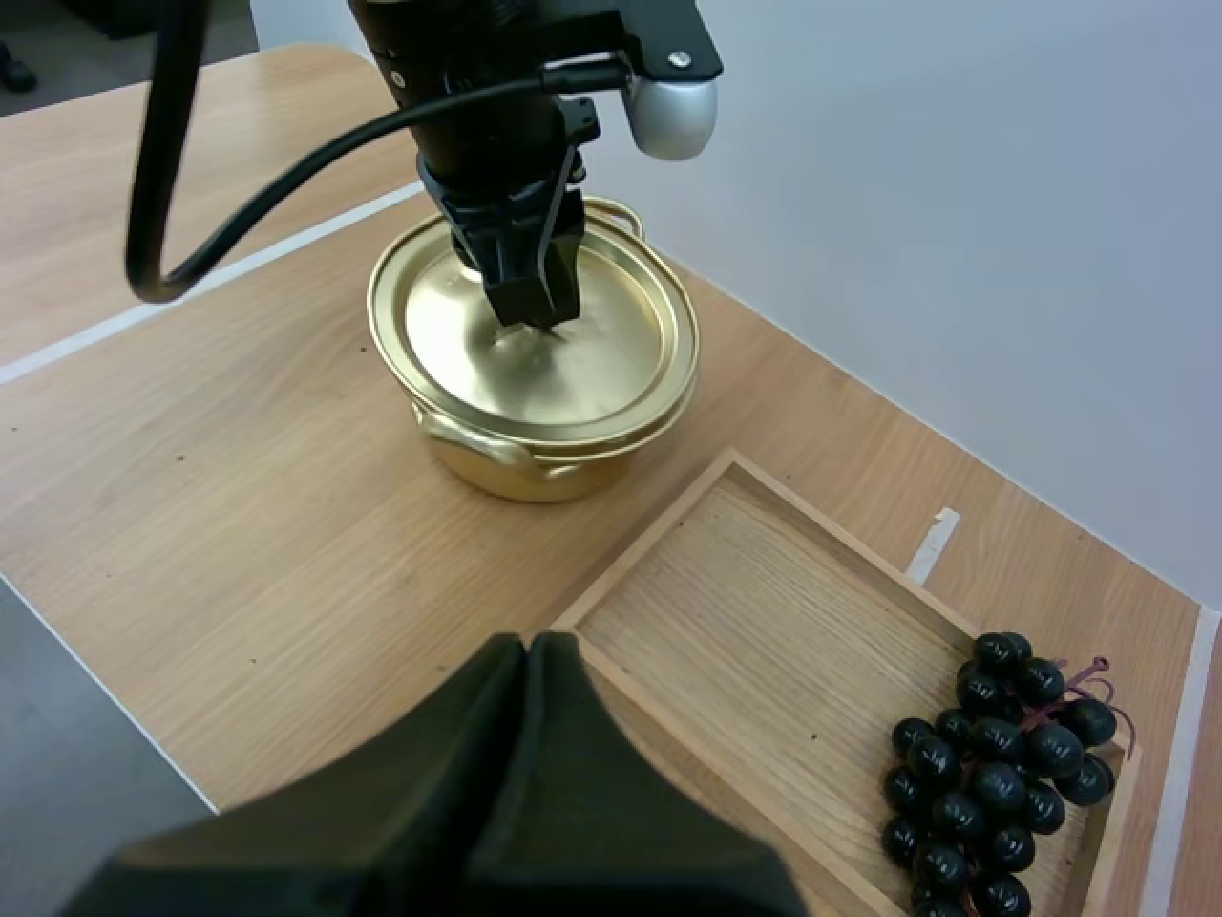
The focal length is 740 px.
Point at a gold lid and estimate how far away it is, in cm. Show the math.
Location: (592, 386)
Opposite edges: (376, 343), (695, 328)
Size in pixels = √((695 - 376)² + (343 - 328)²) = 319 px
Physical size ≈ 16.9 cm
Depth = focal length × physical size / size in pixels = 740 × 16.9 / 319 = 39.2 cm
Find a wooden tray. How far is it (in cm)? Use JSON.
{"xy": [757, 648], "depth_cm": 37.4}
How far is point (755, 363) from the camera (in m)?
0.52
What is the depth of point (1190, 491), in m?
0.43
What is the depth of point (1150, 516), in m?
0.45
